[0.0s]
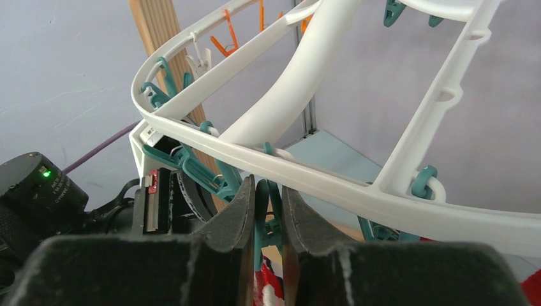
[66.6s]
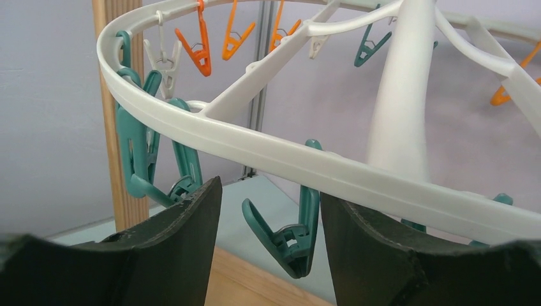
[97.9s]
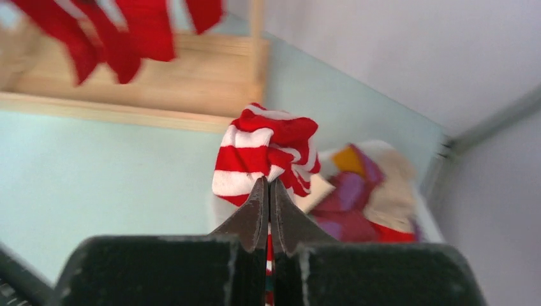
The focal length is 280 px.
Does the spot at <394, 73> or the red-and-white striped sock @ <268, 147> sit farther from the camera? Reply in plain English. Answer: Between the spot at <394, 73> and the red-and-white striped sock @ <268, 147>, the object deeper in the scene is the spot at <394, 73>.
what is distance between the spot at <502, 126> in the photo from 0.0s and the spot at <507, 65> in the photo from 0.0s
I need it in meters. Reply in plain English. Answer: The direct distance between the spot at <502, 126> in the photo from 0.0s and the spot at <507, 65> in the photo from 0.0s works out to 0.094 metres.
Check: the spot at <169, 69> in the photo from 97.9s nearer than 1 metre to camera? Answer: yes
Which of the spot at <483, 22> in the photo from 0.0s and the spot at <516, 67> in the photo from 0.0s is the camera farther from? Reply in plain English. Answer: Between the spot at <483, 22> in the photo from 0.0s and the spot at <516, 67> in the photo from 0.0s, the more distant from the lens is the spot at <516, 67> in the photo from 0.0s.
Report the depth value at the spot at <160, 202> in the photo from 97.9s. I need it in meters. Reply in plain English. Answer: Judging by eye, the spot at <160, 202> in the photo from 97.9s is 0.532 metres from the camera.
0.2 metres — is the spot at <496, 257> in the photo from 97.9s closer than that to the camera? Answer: no
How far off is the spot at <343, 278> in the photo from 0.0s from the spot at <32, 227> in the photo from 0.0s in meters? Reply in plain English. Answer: Going straight from the spot at <32, 227> in the photo from 0.0s to the spot at <343, 278> in the photo from 0.0s covers 0.251 metres.
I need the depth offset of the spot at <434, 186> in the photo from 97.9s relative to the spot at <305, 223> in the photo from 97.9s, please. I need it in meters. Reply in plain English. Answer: The extra depth of the spot at <434, 186> in the photo from 97.9s over the spot at <305, 223> in the photo from 97.9s is 0.525 metres.
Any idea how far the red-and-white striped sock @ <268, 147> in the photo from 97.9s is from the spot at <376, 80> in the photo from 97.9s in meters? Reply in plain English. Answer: A string stretched from the red-and-white striped sock @ <268, 147> in the photo from 97.9s to the spot at <376, 80> in the photo from 97.9s would measure 0.595 metres.
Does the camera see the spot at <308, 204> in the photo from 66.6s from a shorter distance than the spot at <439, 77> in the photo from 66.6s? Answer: yes
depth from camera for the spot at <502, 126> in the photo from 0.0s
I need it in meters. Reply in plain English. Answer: The z-distance from the camera to the spot at <502, 126> in the photo from 0.0s is 0.416 metres.
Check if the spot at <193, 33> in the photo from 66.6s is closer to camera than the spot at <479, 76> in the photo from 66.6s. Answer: no
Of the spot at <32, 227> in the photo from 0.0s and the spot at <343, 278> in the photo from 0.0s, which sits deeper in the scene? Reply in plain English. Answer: Of the spot at <32, 227> in the photo from 0.0s and the spot at <343, 278> in the photo from 0.0s, the one sitting further away is the spot at <32, 227> in the photo from 0.0s.
